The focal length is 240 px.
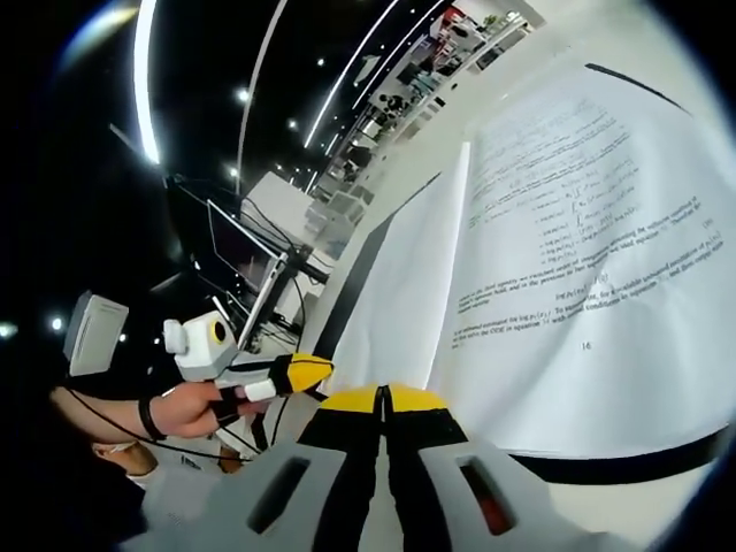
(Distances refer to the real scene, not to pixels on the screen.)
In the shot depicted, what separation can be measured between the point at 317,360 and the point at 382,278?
115 mm

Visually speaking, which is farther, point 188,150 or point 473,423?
point 188,150

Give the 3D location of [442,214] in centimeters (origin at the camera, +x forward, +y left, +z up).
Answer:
(21.3, -6.0, 6.2)

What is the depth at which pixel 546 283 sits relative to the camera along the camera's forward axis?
81mm

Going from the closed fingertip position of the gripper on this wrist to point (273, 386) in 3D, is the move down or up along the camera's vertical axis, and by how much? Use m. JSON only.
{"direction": "down", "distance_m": 0.043}

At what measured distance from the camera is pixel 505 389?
0.07m

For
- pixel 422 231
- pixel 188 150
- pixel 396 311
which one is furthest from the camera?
pixel 188 150

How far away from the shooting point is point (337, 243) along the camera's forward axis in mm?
4105

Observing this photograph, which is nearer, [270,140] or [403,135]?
[403,135]

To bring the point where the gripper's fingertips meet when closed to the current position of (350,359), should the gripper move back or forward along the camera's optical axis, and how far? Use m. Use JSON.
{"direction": "forward", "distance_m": 0.097}

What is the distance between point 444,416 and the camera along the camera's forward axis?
7.8 centimetres

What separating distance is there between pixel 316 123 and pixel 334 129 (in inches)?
16.66

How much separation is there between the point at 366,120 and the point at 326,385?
552.5cm

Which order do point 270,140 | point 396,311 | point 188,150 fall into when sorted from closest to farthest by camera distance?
point 396,311
point 188,150
point 270,140

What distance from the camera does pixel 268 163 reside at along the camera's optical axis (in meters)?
4.21

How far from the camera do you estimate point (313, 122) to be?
427.4cm

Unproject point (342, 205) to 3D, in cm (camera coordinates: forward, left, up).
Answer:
(330.4, 49.4, 107.7)

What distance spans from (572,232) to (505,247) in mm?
40

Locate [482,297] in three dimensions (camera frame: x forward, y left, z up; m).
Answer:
(0.113, -0.052, -0.008)

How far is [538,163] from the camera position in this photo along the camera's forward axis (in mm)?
117

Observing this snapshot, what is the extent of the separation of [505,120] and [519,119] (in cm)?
2.8

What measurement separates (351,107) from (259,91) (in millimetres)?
2518

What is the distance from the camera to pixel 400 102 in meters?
4.24

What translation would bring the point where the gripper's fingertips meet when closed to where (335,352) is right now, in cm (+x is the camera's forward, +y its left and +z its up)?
(14.8, 5.3, -2.2)

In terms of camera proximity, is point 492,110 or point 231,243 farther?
point 231,243

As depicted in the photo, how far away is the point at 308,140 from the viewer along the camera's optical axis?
445.4 cm

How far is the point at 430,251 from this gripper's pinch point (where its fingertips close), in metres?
0.12
